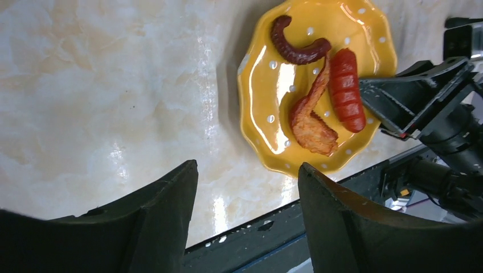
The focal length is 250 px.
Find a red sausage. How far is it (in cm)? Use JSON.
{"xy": [344, 92], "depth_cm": 24.6}
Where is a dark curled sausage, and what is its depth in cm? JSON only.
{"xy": [306, 55], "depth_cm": 23.0}
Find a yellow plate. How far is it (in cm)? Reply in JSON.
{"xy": [346, 21], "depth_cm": 25.6}
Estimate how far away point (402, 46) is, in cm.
35.8
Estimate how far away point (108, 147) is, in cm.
19.3
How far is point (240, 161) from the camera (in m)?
0.266
